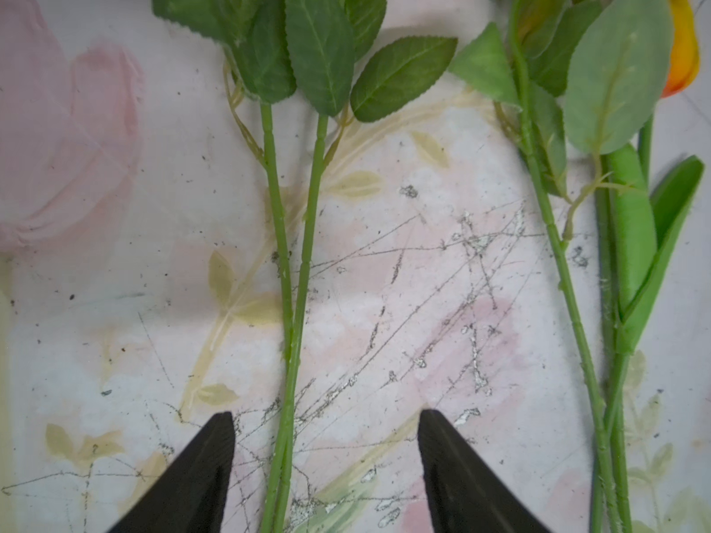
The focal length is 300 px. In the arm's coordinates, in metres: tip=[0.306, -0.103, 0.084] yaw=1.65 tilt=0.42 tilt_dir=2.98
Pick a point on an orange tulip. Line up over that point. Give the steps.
Orange tulip: at (677, 76)
Going straight down, the gripper lands at: (313, 350)
Error right in the image ~ 0.167 m
Error up in the image ~ 0.126 m
Image right, in the arm's axes = (cos(yaw), sin(yaw)) = (cos(1.65), sin(1.65)) = (-0.079, 0.997)
Image up, in the arm's axes = (-sin(yaw), cos(yaw)) = (-0.997, -0.079)
Move = error right * image right + error up * image up = 0.167 * (-0.079, 0.997) + 0.126 * (-0.997, -0.079) = (-0.139, 0.157) m
Goal = tip + move = (0.306, -0.103) + (-0.139, 0.157) = (0.167, 0.054) m
Length of the move = sqrt((-0.139)**2 + 0.157**2) = 0.210 m
Lined up before the move (within 0.02 m)? 0.210 >= 0.02, so no
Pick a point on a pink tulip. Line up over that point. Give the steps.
Pink tulip: at (22, 126)
Going straight down, the gripper lands at: (313, 350)
Error right in the image ~ -0.133 m
Error up in the image ~ 0.105 m
Image right, in the arm's axes = (cos(yaw), sin(yaw)) = (cos(1.65), sin(1.65)) = (-0.079, 0.997)
Image up, in the arm's axes = (-sin(yaw), cos(yaw)) = (-0.997, -0.079)
Move = error right * image right + error up * image up = -0.133 * (-0.079, 0.997) + 0.105 * (-0.997, -0.079) = (-0.094, -0.141) m
Goal = tip + move = (0.306, -0.103) + (-0.094, -0.141) = (0.212, -0.244) m
Length of the move = sqrt((-0.094)**2 + (-0.141)**2) = 0.169 m
Lined up before the move (within 0.02 m)? 0.169 >= 0.02, so no
